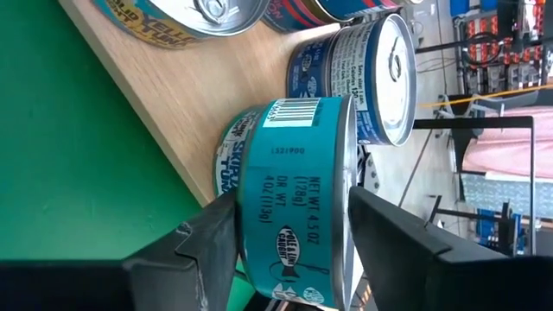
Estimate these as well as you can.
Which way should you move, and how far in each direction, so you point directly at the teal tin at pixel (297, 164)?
That's 0.003 m left and 0.019 m up.
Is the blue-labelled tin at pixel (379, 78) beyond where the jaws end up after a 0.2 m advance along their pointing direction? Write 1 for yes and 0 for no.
0
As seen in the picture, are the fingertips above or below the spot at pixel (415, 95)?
In the picture, the fingertips are below the spot at pixel (415, 95).
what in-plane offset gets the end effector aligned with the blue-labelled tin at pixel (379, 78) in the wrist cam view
Move the gripper 0.051 m right and 0.040 m up.
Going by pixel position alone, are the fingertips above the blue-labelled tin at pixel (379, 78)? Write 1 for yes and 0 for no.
0.
